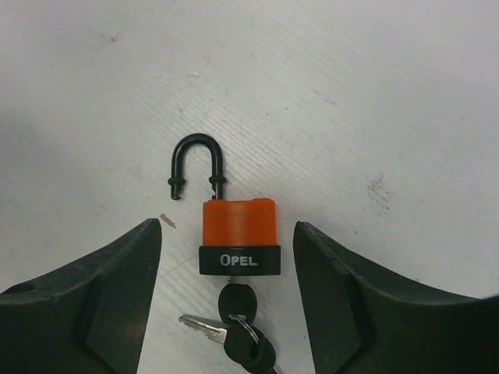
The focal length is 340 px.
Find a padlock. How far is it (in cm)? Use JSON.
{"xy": [241, 249], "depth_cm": 18.4}
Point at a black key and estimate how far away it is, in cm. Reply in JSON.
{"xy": [236, 303], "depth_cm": 19.4}
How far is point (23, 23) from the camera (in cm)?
22.7
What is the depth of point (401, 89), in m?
0.202
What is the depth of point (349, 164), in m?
0.203
